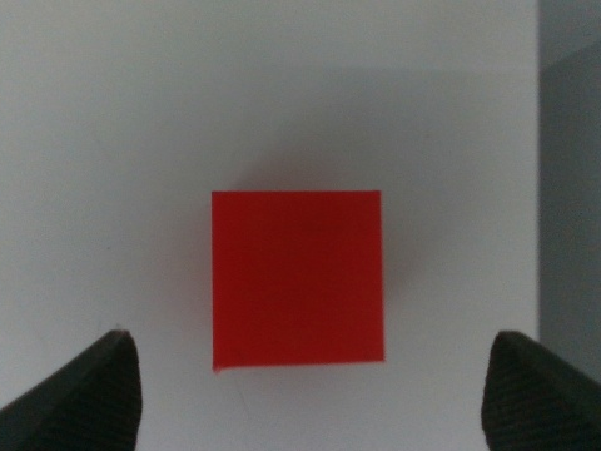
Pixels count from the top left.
How far forward along the tool axis does the red cube sit relative to the gripper's fingertips? Use a full sentence.
Answer:
Along the tool axis, the red cube sits beyond the tool tip by 38 millimeters.
To aim at the red cube, where should the TCP go, across and up or down? Use a full sentence.
Answer:
To line the gripper up with the red cube, it should move 2 millimeters left and 6 millimeters up.
